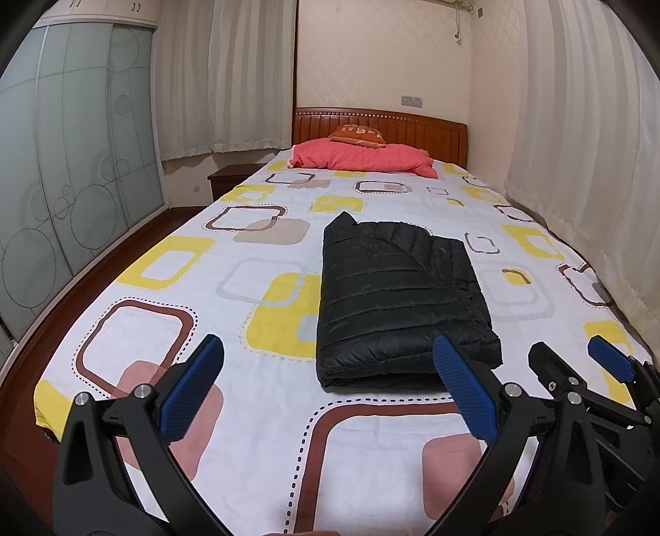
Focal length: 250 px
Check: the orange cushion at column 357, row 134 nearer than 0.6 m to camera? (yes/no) No.
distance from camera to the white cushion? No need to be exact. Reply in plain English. The camera can't see the white cushion from here.
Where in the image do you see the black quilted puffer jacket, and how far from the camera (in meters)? column 396, row 297, 0.35 m
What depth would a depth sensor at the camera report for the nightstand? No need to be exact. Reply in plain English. Approximately 1.67 m.
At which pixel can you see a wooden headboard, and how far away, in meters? column 406, row 132, 1.68 m
